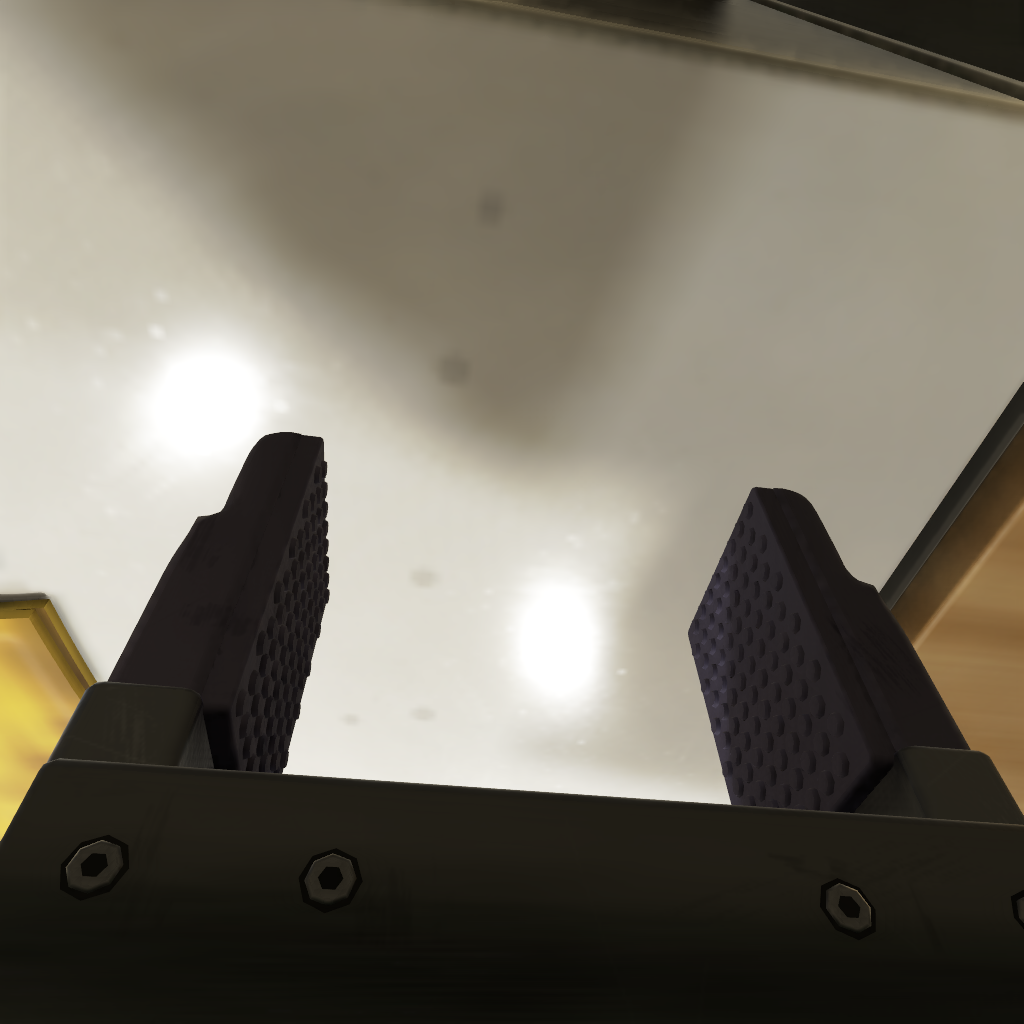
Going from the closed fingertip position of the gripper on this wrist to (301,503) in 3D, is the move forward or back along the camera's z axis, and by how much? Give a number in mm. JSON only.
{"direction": "back", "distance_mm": 28}

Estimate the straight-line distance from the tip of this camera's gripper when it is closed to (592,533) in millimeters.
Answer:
213

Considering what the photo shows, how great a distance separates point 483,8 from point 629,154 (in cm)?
6.1

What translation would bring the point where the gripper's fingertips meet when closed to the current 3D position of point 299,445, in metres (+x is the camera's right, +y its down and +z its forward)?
(-0.035, -0.016, -0.019)

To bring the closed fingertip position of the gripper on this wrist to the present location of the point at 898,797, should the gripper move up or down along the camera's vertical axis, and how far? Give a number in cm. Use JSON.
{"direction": "down", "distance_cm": 2.6}

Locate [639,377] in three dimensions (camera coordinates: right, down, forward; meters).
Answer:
(0.051, -0.053, 0.289)

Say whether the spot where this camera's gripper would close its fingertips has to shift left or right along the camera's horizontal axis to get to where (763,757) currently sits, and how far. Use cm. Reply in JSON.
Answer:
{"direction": "right", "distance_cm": 3.5}

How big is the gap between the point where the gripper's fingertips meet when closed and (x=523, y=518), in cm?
20.4

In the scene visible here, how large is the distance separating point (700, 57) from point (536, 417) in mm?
136

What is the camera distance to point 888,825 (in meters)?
0.068

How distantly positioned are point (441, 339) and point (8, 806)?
44.4 cm

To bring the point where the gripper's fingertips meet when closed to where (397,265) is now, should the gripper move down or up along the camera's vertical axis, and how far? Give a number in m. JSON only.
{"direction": "up", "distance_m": 0.094}

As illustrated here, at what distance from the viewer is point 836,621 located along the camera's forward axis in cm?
9.9

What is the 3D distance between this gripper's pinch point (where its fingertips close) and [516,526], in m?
0.207

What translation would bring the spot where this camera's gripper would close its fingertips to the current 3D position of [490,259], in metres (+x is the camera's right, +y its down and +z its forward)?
(-0.010, -0.096, 0.127)

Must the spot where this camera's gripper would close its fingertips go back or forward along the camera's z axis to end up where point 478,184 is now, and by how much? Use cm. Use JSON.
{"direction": "forward", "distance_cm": 11.1}

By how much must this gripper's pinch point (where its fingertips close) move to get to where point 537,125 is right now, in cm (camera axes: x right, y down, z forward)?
(0.5, -12.9, 10.0)

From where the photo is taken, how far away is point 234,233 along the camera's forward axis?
252 mm

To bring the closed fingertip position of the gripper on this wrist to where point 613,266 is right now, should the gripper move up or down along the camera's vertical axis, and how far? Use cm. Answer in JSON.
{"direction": "up", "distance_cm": 9.4}

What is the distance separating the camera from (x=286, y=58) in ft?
0.719
